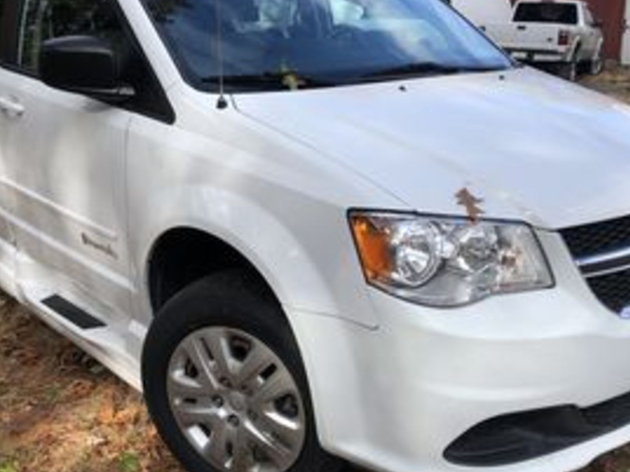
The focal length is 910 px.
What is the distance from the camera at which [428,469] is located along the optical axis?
96.1 inches

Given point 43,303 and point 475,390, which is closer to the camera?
point 475,390

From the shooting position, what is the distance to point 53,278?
3.79 metres

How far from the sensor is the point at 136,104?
3072 mm

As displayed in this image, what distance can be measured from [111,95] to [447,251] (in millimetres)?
1374

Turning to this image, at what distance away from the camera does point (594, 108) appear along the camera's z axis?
334 cm

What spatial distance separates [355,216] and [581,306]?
2.14 feet

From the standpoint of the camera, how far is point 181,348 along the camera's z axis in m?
2.97

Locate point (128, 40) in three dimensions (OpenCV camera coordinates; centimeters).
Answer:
(-65, -69, 316)

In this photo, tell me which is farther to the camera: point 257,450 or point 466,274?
point 257,450

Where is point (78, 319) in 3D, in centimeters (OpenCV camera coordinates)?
(-92, 33, 357)

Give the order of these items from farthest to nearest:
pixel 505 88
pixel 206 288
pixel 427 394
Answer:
pixel 505 88 > pixel 206 288 > pixel 427 394

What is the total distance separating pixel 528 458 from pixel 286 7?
1935 millimetres

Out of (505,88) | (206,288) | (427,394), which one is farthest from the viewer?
(505,88)

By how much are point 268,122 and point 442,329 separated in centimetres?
85

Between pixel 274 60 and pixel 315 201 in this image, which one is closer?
pixel 315 201

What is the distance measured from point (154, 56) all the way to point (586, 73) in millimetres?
18218

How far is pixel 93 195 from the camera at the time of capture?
3.31m

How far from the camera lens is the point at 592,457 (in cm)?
253

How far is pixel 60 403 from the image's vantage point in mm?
3719

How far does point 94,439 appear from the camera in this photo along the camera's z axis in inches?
136

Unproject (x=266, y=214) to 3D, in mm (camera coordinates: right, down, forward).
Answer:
(-139, -62, 2601)

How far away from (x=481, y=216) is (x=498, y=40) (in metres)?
16.4
